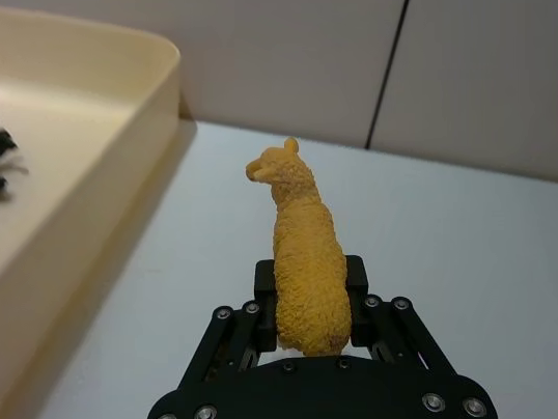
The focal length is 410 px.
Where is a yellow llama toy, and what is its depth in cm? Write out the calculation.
Location: (304, 231)
Edges: (274, 253), (337, 241)
Apparent size = √((337 − 274)² + (253 − 241)²) = 64 px
Real size ≈ 2.6 cm
Depth = focal length × real size ÷ apparent size = 410 × 2.6 ÷ 64 = 16.7 cm
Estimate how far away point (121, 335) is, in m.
0.232
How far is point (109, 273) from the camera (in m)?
0.263
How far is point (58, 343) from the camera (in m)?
0.223
